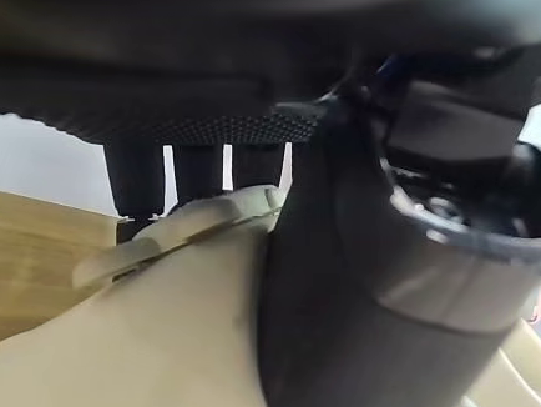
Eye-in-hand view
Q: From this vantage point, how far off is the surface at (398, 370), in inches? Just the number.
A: 2.6
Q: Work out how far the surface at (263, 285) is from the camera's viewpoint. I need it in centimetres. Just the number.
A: 8.5
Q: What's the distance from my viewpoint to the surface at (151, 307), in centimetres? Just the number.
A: 8.3
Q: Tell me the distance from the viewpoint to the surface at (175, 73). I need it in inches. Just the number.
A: 2.2
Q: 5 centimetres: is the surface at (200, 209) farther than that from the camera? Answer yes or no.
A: yes
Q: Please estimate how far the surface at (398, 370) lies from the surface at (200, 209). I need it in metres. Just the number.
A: 0.065
